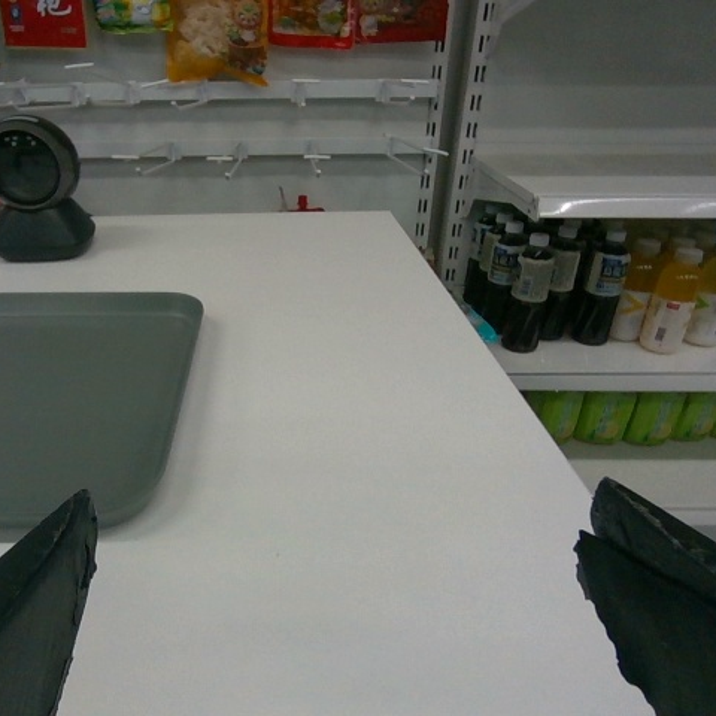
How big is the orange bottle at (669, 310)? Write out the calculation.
Physical span ~ 18.4 cm
Edges: (655, 350), (691, 248)
Span in the image = sqrt((691 - 655)**2 + (350 - 248)**2) = 108 px
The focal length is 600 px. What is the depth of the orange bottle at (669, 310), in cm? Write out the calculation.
Depth = focal length * physical span / span in the image = 600 * 18.4 / 108 = 102.2 cm
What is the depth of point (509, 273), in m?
1.06
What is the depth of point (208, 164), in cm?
117.6
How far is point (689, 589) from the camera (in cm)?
7.7
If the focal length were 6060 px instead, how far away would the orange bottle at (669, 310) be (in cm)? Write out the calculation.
Depth = focal length * physical span / span in the image = 6060 * 18.4 / 108 = 1032.4 cm
